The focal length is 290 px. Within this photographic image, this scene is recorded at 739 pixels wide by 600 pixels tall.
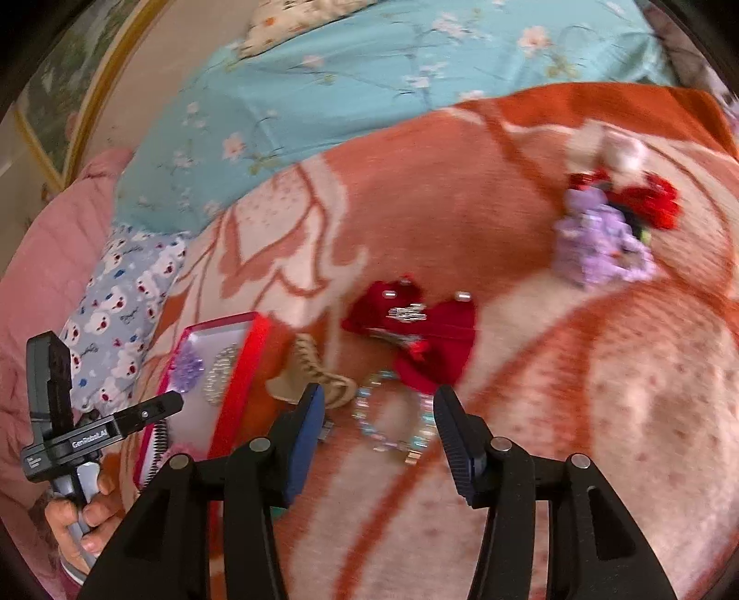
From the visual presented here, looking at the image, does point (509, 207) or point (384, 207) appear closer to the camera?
point (509, 207)

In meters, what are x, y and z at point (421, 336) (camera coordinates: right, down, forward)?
(0.031, 0.013, 0.191)

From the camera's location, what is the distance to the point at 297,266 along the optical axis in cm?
39.4

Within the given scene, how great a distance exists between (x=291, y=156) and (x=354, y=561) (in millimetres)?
576

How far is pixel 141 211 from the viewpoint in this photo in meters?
0.569

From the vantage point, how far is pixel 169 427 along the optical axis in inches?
12.81

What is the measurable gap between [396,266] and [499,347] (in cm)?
14.4

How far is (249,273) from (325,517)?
0.391 meters

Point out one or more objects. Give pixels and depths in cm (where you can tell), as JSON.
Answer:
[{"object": "bead bracelet", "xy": [393, 420]}, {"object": "tray", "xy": [240, 369], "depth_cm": 28.5}, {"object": "orange blanket", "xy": [601, 393], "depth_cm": 12.0}]

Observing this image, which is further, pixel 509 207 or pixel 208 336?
pixel 208 336

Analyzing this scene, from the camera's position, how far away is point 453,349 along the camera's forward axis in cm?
17.8

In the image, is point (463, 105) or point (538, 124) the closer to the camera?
point (538, 124)

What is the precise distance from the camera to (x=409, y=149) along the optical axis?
0.362 metres

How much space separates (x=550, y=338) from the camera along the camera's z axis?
156mm

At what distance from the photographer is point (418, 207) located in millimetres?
306

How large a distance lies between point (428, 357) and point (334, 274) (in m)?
0.203

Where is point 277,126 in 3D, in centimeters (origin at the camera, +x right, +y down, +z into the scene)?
(-17.4, -34.2, 40.6)

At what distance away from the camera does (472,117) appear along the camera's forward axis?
32.1cm
